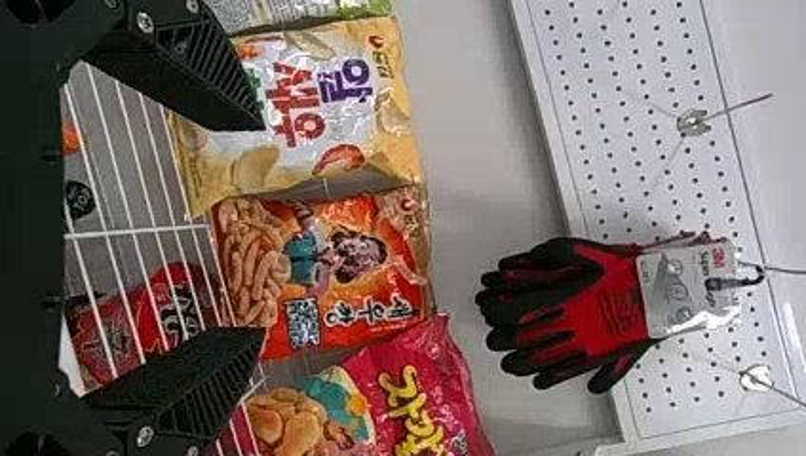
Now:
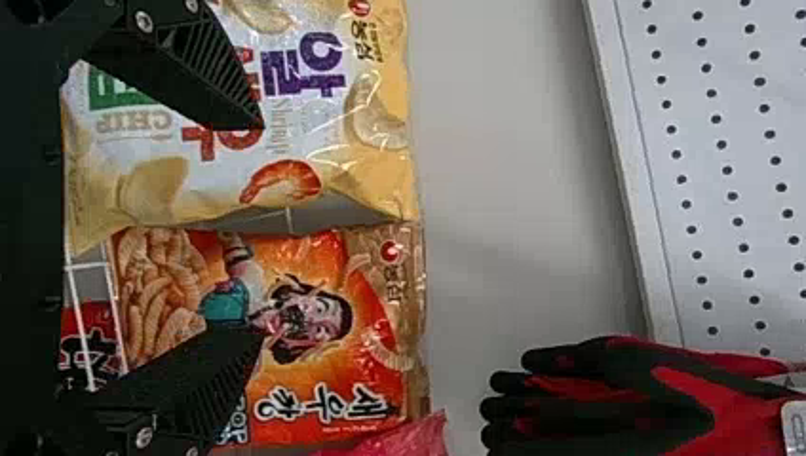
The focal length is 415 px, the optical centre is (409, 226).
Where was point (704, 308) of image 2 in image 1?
[600, 223]
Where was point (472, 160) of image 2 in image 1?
[453, 142]
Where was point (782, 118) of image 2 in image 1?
[632, 110]
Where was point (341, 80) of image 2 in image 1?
[370, 91]
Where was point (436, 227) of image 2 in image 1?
[436, 186]
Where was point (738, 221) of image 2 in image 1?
[614, 169]
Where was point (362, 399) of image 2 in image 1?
[396, 305]
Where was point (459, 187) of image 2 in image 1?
[445, 160]
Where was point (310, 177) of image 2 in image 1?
[358, 156]
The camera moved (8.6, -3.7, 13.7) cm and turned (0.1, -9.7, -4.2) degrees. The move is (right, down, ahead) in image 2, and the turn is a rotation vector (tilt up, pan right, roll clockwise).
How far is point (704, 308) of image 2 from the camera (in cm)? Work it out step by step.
Same point in image 1: (600, 223)
Lens distortion: small
Corrected for the turn = (600, 223) rotated by (-0.1, 9.7, 4.2) degrees = (693, 242)
Disparity in y = 242 - 308 = -66 px
Pixels from centre = 242 - 226 = 16 px
Depth = (focal length * move down - pixels from centre * move ahead) / disparity = (415 * (-3.7) - 16 * 13.7) / (-66) = (-1535.5 - 219.2) / (-66) = -1754.7 / (-66) = 26.6 cm
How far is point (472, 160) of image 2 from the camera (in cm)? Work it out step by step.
Same point in image 1: (453, 142)
Lens distortion: small
Corrected for the turn = (453, 142) rotated by (-0.1, 9.7, 4.2) degrees = (532, 146)
Disparity in x = 532 - 472 = 60 px
Pixels from centre = 532 - 409 = 123 px
Depth = (focal length * move right - pixels from centre * move ahead) / disparity = (415 * 8.6 - 123 * 13.7) / 60 = (3569 - 1685.1) / 60 = 1883.9 / 60 = 31.4 cm
